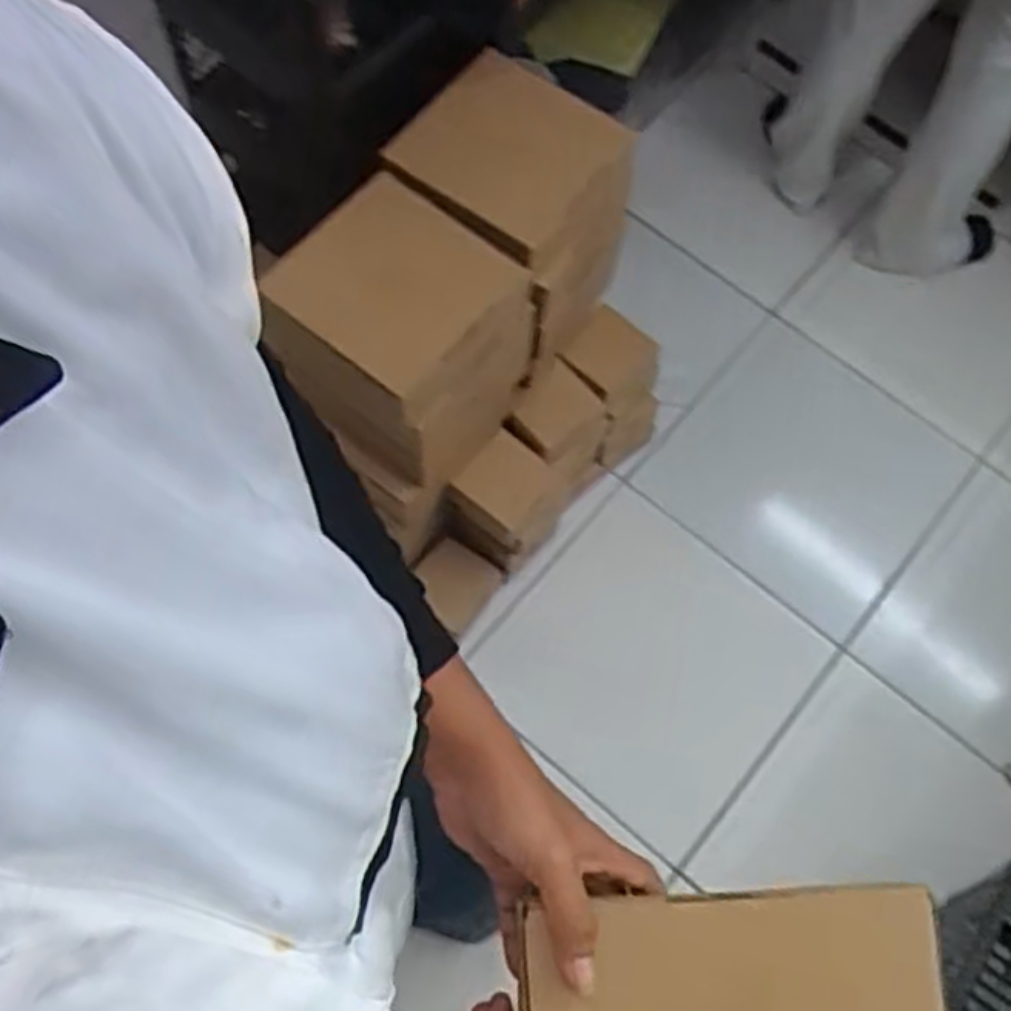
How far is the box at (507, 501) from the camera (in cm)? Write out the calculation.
Opposite edges: (542, 459), (469, 546)
Physical size ≈ 15.6 cm
Size in the image = √((542 - 469)² + (546 - 459)²) = 114 px
Focal length ≈ 1020 px
Distance from the camera = focal length · physical size / size in the image = 1020 · 15.6 / 114 = 139.6 cm
